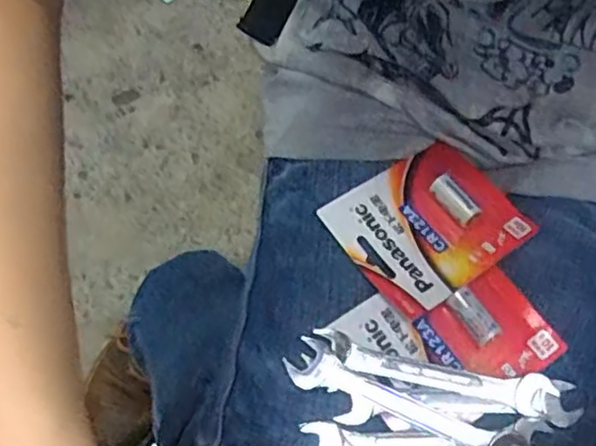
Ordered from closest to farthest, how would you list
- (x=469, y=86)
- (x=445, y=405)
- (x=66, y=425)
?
(x=66, y=425) < (x=445, y=405) < (x=469, y=86)

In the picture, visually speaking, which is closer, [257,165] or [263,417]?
[263,417]

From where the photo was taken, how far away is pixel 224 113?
0.95 meters

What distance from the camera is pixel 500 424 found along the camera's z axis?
372 mm

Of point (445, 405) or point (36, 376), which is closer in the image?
point (36, 376)

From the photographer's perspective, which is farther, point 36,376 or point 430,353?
point 430,353

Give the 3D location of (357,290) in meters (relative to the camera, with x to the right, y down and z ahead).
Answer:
(0.036, 0.040, 0.407)

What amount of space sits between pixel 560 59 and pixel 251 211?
57.9 centimetres

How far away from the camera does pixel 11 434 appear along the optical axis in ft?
0.69

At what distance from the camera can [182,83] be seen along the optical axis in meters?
0.99

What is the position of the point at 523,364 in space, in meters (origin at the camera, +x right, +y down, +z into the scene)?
(0.131, 0.082, 0.387)

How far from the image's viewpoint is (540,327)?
1.294 feet

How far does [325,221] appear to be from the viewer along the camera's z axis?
1.377 ft

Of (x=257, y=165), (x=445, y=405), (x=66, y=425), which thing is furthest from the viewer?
(x=257, y=165)

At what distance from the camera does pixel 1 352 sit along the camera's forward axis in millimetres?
225

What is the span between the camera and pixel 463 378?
38.2 centimetres

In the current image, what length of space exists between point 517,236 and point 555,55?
11.3 centimetres

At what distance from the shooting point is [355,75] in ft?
1.50

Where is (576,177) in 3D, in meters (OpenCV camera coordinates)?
(0.183, -0.030, 0.434)

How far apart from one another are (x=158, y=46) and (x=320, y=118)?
0.63m

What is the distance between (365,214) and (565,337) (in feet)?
0.46

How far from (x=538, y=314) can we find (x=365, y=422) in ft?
0.40

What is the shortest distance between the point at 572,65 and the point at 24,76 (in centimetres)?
29.2
